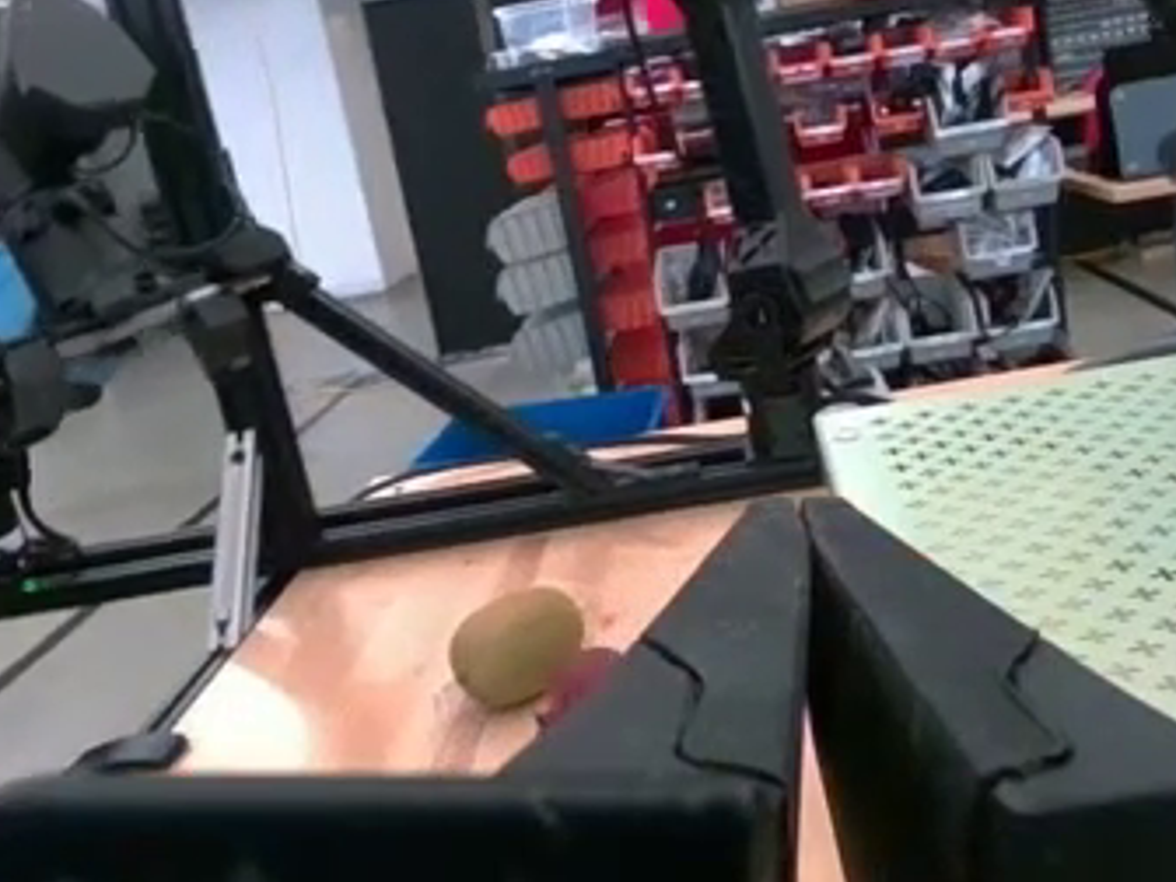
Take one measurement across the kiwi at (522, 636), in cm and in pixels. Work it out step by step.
Physical size ≈ 6.6 cm
Endpoints: (468, 692), (564, 595)
Size in pixels = √((564 − 468)² + (692 − 595)²) = 136 px
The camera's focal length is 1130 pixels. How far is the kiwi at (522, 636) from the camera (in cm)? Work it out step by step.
Depth = focal length × physical size ÷ size in pixels = 1130 × 6.6 ÷ 136 = 54.8 cm
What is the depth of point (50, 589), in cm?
81.1
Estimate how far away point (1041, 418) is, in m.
0.399
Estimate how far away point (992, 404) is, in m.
0.421
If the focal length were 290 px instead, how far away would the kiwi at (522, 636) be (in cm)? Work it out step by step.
Depth = focal length × physical size ÷ size in pixels = 290 × 6.6 ÷ 136 = 14.1 cm
